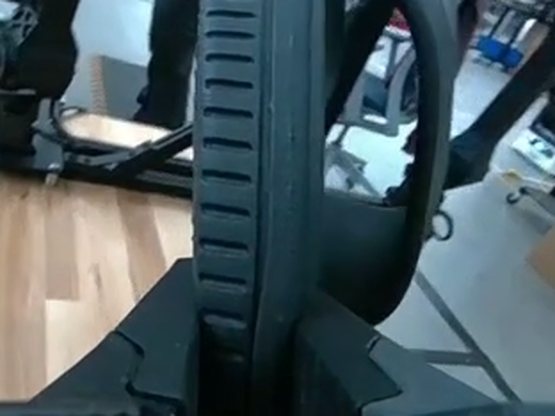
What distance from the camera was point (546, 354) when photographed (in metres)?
2.684

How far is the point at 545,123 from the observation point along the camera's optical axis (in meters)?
4.878

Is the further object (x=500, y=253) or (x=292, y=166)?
(x=500, y=253)

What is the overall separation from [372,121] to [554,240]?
1285 millimetres

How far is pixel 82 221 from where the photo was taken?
634mm

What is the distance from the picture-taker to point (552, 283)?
10.923ft

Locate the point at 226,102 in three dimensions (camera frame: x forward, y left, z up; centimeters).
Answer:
(8.3, 0.8, 1.5)

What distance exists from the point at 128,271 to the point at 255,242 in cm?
54.4

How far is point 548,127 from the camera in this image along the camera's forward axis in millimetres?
4834

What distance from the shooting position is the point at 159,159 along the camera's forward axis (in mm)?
717

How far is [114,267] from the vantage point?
0.594 metres

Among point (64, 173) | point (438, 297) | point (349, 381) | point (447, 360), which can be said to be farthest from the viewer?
point (438, 297)

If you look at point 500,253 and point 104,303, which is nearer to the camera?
point 104,303

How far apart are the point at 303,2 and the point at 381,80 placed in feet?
10.161

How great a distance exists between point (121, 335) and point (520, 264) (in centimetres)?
362.4

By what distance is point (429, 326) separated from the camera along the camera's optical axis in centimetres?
247.9

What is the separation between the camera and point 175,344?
0.070 meters

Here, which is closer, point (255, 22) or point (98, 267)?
point (255, 22)

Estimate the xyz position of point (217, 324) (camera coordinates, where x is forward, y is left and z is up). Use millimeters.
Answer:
(84, 9, -17)

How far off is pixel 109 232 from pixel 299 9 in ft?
1.936

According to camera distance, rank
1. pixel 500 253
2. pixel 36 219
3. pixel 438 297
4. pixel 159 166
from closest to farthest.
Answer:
pixel 36 219
pixel 159 166
pixel 438 297
pixel 500 253

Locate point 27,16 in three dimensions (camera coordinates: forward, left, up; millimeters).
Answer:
(567, 262, 201)

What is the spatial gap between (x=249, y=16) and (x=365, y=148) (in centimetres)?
337.9
